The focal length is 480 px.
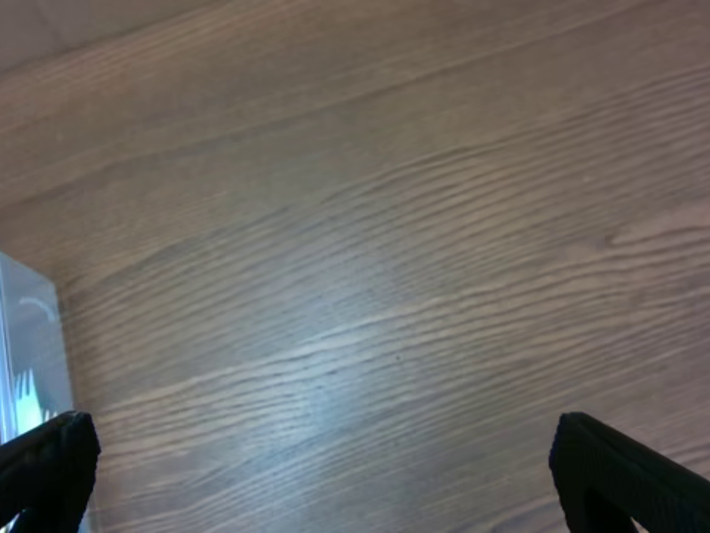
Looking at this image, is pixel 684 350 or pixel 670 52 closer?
pixel 684 350

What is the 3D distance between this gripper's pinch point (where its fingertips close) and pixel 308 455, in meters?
0.29

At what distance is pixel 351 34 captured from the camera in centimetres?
48.4

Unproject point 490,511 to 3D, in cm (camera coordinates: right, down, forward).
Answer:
(9.7, 17.7, 35.4)

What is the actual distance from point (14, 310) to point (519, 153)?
1.408 feet

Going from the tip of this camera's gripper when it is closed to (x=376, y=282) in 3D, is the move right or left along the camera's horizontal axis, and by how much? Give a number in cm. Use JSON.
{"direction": "right", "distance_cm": 2.5}

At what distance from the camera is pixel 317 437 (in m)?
0.37

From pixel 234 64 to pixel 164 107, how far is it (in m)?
0.08

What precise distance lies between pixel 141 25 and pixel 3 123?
17.4 cm

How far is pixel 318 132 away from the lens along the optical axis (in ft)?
1.48

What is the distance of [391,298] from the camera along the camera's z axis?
15.83 inches

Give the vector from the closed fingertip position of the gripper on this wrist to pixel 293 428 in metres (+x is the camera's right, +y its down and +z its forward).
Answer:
(-0.040, 0.092, 0.277)

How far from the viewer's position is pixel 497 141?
0.44m

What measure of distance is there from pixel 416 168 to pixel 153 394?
298mm

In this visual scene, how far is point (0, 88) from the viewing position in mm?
472

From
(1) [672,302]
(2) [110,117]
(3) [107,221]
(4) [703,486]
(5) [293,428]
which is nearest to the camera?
(4) [703,486]

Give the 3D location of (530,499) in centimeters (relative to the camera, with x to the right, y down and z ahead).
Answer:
(12.6, 16.8, 35.6)

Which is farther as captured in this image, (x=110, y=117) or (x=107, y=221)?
(x=110, y=117)

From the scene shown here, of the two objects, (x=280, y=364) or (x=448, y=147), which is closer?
(x=280, y=364)

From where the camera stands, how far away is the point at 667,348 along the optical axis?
38.8 cm

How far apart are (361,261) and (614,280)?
0.673ft

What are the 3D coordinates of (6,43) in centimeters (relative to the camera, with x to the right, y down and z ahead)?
(-35.0, -22.4, 45.0)

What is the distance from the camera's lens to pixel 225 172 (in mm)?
439

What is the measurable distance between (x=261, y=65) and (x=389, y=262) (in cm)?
24.2

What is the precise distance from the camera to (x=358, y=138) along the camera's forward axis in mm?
448

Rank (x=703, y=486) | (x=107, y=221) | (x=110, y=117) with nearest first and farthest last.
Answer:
(x=703, y=486)
(x=107, y=221)
(x=110, y=117)

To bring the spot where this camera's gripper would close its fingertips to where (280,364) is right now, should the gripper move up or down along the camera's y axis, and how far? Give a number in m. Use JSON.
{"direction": "down", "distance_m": 0.045}
